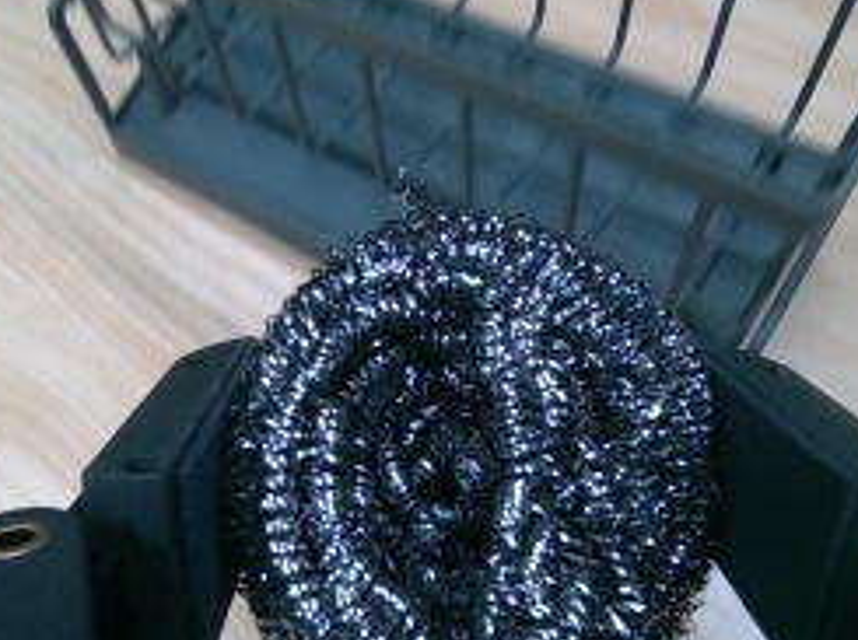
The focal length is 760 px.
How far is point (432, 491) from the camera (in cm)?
8.4
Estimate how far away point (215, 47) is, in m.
0.252
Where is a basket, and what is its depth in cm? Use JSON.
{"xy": [225, 78], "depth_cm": 25.8}
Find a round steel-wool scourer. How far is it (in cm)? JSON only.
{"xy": [471, 452], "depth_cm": 8.4}
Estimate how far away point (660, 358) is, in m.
0.085
